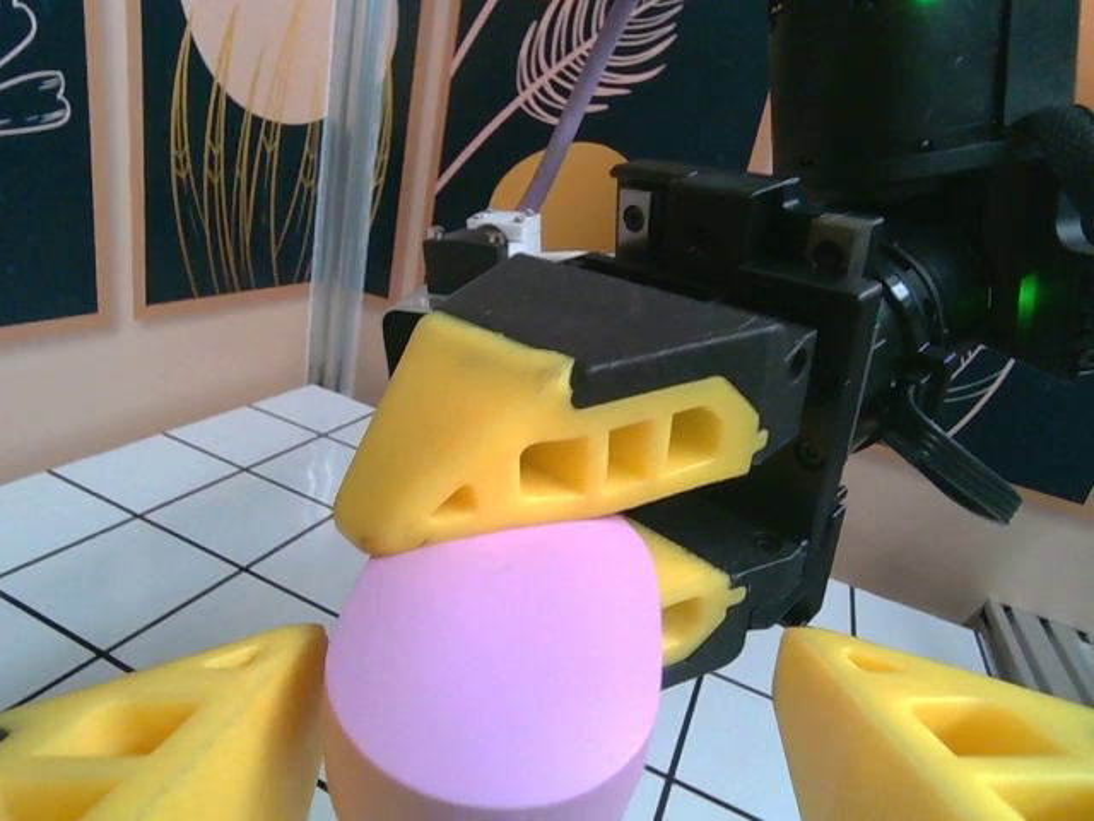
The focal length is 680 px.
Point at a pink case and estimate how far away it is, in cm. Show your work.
Position in the image: (498, 686)
Edge pixels: (327, 668), (660, 668)
Apparent size = 660 - 327 = 333 px
Actual size ≈ 3.9 cm
Distance from the camera = focal length × actual size / apparent size = 680 × 3.9 / 333 = 8.0 cm
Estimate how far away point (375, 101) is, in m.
0.703
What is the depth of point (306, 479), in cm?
57.6
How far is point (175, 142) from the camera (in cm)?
55.1
